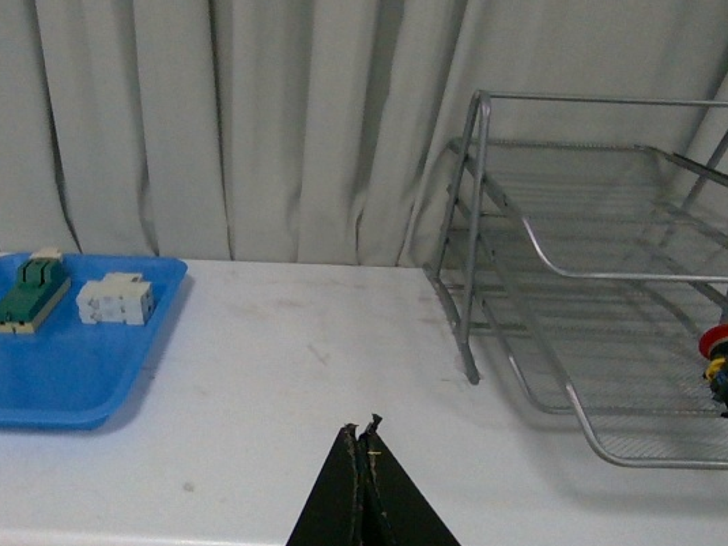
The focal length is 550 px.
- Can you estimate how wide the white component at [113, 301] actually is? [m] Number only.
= 0.085
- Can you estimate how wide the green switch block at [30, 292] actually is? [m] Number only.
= 0.051
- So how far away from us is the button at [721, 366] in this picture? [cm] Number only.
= 39.1
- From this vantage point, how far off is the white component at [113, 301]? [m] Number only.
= 0.620
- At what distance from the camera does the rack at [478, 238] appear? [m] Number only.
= 0.583
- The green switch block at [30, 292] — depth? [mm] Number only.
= 632
